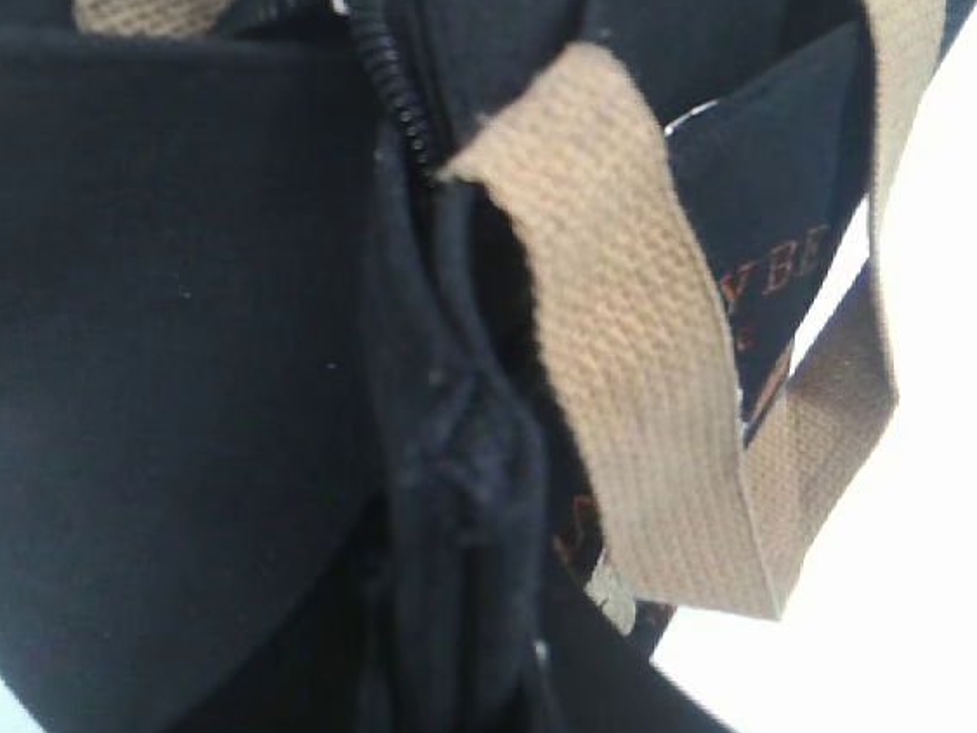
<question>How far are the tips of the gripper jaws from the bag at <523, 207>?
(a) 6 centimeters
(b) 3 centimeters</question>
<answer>a</answer>
